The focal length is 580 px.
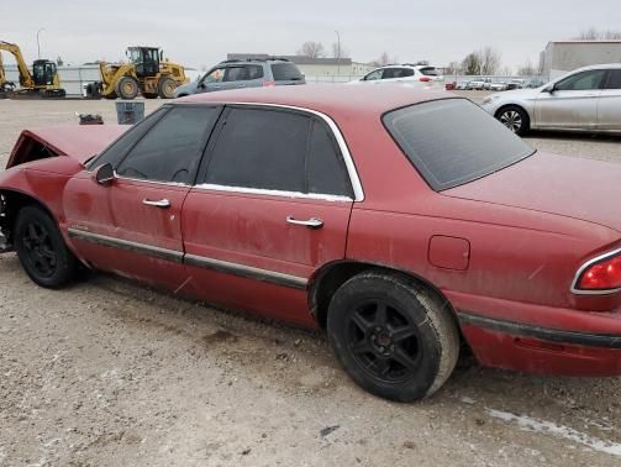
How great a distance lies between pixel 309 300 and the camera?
9.74ft

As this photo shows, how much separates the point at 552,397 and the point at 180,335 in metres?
2.16

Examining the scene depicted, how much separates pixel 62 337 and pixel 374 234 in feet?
7.28

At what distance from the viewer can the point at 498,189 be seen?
2606mm

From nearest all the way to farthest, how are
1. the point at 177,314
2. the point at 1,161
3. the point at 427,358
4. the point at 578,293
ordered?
the point at 578,293, the point at 427,358, the point at 177,314, the point at 1,161

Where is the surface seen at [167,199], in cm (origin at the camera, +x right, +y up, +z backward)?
(-83, 20, -343)

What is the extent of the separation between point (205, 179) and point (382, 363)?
142cm

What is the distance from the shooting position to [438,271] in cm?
247

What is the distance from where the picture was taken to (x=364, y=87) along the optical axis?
11.5 feet

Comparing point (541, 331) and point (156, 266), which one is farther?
point (156, 266)

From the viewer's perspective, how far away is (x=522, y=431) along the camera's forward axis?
8.51 ft

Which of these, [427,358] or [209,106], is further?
[209,106]

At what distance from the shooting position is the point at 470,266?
7.83 ft

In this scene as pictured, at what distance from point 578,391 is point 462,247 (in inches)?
45.0

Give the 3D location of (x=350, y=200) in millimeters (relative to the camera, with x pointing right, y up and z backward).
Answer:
(187, 155, -2734)

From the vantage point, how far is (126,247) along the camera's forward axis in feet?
12.2

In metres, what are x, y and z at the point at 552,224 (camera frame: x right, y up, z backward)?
(0.96, 0.04, -2.26)

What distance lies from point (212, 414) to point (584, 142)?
10.1 metres

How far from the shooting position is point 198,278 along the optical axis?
3.42 metres

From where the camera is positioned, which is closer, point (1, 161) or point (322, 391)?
point (322, 391)

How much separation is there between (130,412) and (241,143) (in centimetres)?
150

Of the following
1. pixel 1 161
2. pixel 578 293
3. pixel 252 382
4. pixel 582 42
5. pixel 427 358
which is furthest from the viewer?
pixel 582 42

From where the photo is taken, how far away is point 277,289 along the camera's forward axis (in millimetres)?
3049
